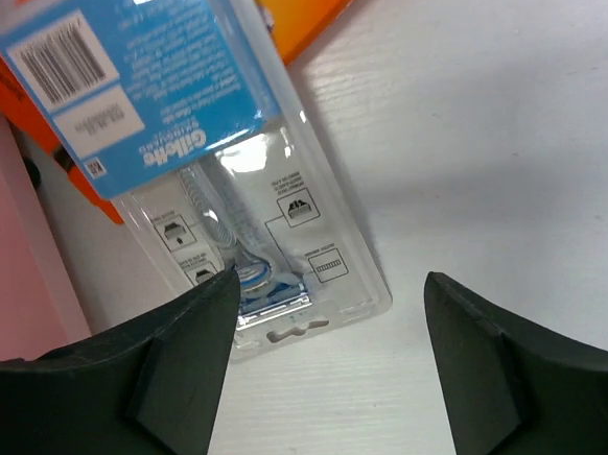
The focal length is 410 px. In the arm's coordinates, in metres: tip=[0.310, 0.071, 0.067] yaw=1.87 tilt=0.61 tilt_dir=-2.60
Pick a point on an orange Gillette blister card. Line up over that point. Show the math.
Orange Gillette blister card: pixel (298, 3)
Spot straight below the gripper: (345, 227)
Offset right in the image ≈ -0.018 m
Offset up in the image ≈ 0.099 m
Image right, in the arm's axes = (cos(yaw), sin(yaw)) = (cos(1.87), sin(1.87)) = (-0.295, 0.956)
Image up, in the arm's axes = (-sin(yaw), cos(yaw)) = (-0.956, -0.295)
Move = offset right * image right + offset up * image up = -0.018 * (-0.295, 0.956) + 0.099 * (-0.956, -0.295) = (-0.089, -0.046) m
New position = tip + move = (0.310, 0.071) + (-0.089, -0.046) = (0.221, 0.025) m
Length of the move = sqrt((-0.089)^2 + (-0.046)^2) = 0.100 m
Lined up already (within 0.02 m)? 0.100 >= 0.02, so no
